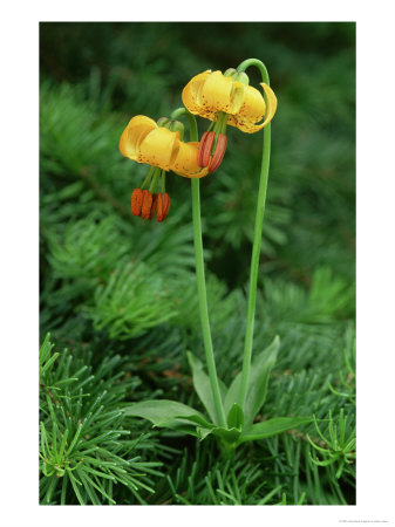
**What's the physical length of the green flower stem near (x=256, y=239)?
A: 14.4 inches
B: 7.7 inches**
B

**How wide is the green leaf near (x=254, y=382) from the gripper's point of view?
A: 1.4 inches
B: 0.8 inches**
B

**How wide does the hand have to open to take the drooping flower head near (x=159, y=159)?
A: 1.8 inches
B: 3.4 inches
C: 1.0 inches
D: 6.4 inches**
A

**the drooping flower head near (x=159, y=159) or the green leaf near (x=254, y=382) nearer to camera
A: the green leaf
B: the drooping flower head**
B

